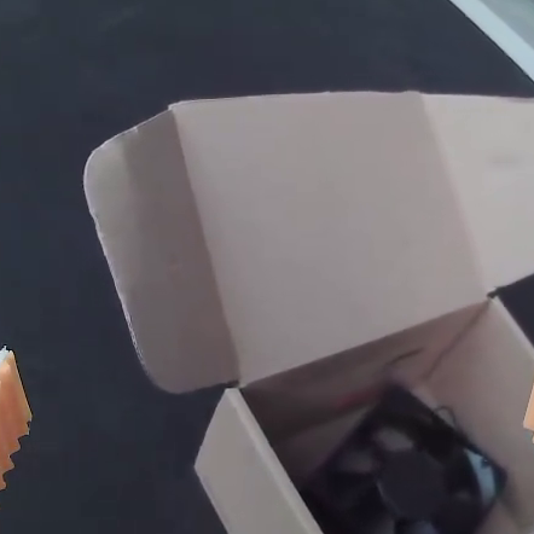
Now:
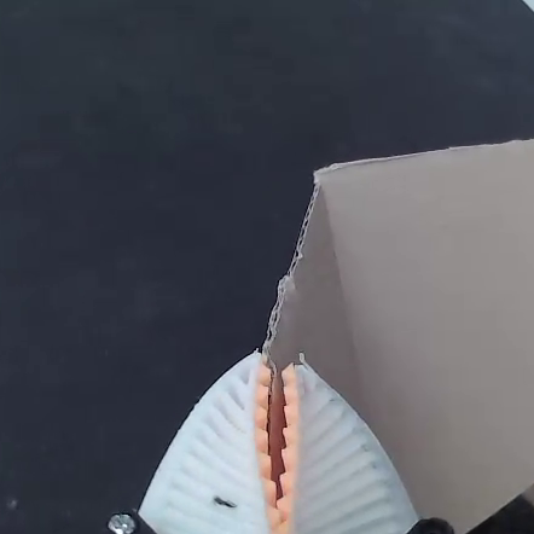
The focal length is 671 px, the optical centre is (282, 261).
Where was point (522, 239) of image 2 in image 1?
[342, 150]
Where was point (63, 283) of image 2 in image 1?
[53, 227]
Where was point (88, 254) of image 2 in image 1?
[73, 209]
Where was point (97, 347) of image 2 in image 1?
[73, 267]
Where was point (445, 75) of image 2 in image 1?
[384, 89]
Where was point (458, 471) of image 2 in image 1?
[289, 302]
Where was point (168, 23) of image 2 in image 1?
[148, 54]
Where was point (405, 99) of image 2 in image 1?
hidden
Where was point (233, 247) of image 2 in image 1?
hidden
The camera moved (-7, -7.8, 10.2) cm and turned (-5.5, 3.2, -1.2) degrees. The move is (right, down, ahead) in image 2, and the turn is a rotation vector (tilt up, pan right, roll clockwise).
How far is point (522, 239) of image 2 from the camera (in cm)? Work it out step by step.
Match in image 1: (342, 150)
Lens distortion: too large to triangulate
Depth: about 21.8 cm
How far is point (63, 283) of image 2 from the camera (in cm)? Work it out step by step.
Match in image 1: (53, 227)
Lens distortion: too large to triangulate
Depth: about 31.0 cm
